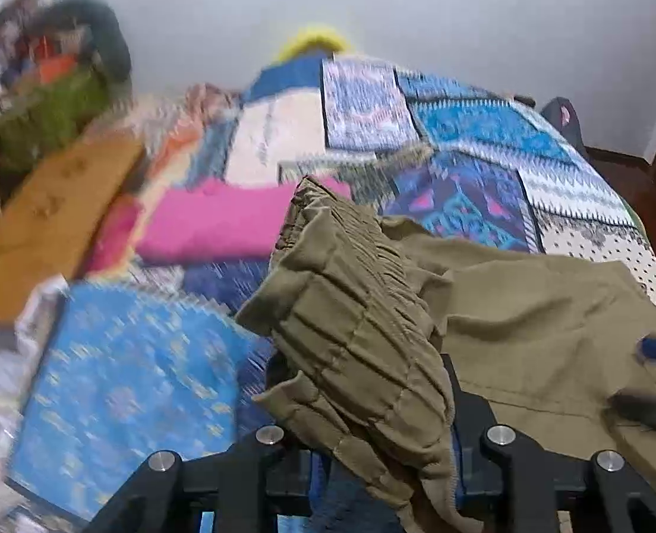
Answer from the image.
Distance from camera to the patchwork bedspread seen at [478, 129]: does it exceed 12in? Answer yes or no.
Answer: Yes.
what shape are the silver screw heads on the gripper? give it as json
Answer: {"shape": "round"}
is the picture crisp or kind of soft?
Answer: it's a bit soft overall, with fine details looking slightly smeared.
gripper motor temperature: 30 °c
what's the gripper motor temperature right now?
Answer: the gripper motor is at 30 °c.
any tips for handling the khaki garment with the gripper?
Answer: grip the gathered fabric firmly and lift it slowly so it doesn't drag the bedding along.
